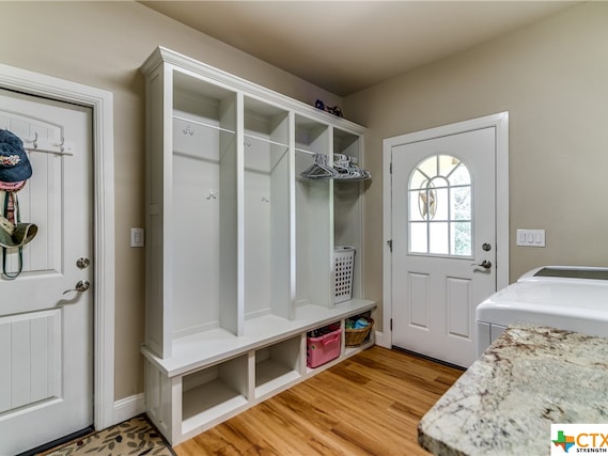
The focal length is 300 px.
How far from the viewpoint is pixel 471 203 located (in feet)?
7.96

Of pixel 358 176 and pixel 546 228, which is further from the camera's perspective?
pixel 358 176

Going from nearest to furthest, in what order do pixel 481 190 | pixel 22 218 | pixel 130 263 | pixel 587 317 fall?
pixel 587 317 → pixel 22 218 → pixel 130 263 → pixel 481 190

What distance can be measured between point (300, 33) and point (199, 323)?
90.8 inches

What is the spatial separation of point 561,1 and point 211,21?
236cm

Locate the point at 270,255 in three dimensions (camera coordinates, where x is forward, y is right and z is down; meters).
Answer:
(2.67, -0.30, 0.25)

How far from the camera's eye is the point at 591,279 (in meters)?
1.49

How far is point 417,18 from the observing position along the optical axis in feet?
6.79

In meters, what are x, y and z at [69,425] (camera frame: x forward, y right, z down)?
(1.74, -1.38, 1.16)

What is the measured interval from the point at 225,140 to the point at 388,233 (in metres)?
1.72

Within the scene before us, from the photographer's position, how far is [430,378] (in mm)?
2360

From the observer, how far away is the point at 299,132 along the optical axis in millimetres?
2891

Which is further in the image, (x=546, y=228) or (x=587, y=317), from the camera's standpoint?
(x=546, y=228)

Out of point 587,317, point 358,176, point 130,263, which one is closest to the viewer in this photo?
point 587,317

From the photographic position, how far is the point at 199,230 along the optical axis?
2219 millimetres

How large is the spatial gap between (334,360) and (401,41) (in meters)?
2.69

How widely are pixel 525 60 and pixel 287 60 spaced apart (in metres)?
1.83

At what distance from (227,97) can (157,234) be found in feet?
3.67

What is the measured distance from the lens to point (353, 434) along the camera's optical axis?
5.73ft

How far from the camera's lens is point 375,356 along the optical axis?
2.77 metres

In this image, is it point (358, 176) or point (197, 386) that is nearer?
point (197, 386)

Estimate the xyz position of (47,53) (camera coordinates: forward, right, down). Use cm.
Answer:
(163, -142, -96)

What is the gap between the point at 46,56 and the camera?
163cm
